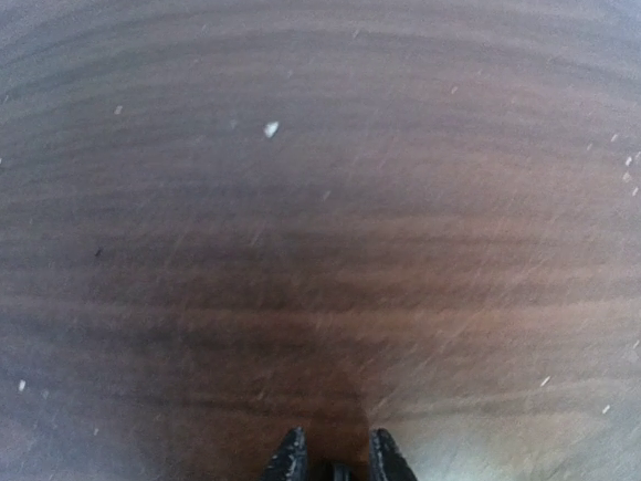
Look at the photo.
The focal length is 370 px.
the surface at (304, 165) depth value	110 millimetres.
the surface at (535, 208) z distance from camera	111 millimetres.
the surface at (334, 293) distance from lens	104 millimetres.
direct distance the surface at (304, 165)–the surface at (535, 208)	78 millimetres.
